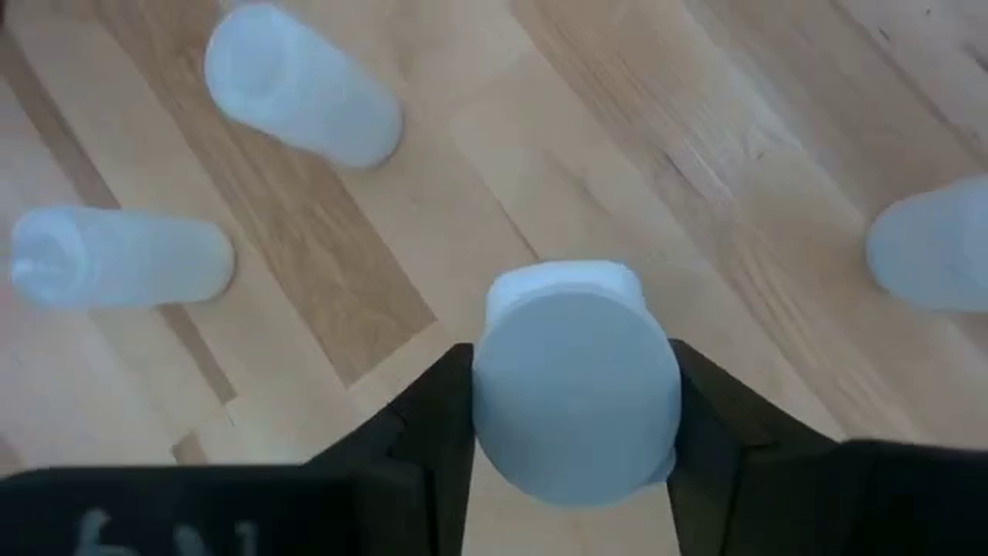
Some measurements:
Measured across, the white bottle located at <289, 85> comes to 1.2 inches.
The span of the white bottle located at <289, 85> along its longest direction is 2.5 inches.
